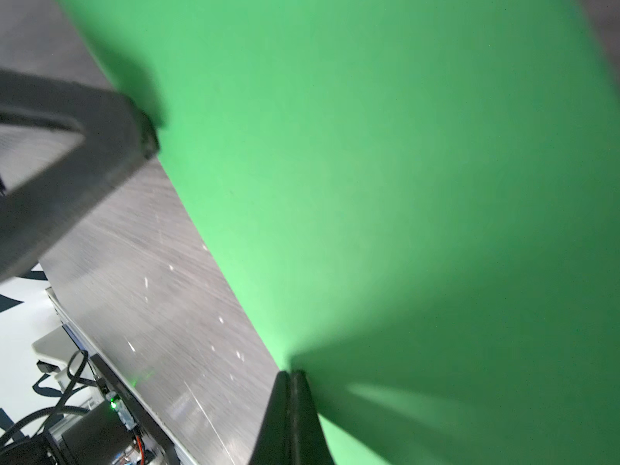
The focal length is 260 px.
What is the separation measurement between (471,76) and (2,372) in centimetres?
74.6

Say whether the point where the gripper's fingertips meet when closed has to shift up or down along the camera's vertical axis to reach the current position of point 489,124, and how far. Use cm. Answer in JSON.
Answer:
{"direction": "up", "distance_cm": 6.7}

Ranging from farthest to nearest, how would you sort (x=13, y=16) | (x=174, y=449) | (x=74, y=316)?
1. (x=74, y=316)
2. (x=174, y=449)
3. (x=13, y=16)

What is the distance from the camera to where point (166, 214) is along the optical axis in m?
0.105

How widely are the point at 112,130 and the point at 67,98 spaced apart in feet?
0.040

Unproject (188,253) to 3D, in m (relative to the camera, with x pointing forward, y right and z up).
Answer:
(0.107, -0.052, -0.008)

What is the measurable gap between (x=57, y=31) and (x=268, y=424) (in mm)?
155

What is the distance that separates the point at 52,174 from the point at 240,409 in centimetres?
12.9

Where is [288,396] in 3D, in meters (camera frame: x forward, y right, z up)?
(0.078, -0.007, -0.046)

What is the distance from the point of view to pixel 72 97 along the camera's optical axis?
0.217 feet

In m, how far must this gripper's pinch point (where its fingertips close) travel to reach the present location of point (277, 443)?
0.032

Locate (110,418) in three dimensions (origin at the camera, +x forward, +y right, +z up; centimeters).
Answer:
(29.9, -24.2, -21.1)

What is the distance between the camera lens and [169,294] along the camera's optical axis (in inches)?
5.28

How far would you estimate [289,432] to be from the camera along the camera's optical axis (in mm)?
65

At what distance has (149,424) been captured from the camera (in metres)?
0.282

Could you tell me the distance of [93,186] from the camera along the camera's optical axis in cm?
7.1

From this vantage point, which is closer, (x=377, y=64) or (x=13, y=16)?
(x=377, y=64)

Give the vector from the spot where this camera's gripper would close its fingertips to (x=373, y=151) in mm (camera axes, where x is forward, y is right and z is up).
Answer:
(-46, 18, 65)

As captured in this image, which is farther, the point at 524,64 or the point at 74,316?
the point at 74,316

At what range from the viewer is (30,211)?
66 millimetres

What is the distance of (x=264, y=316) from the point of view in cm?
9.1

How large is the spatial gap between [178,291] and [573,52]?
14.4cm

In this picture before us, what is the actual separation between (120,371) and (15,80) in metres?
0.353

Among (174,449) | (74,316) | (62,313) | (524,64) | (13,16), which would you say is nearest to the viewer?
(524,64)

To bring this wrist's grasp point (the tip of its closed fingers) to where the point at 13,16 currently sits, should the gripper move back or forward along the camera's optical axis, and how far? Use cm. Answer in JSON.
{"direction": "forward", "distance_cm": 2.4}

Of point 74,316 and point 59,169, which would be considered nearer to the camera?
point 59,169

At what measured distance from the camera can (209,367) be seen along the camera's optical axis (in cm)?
13.9
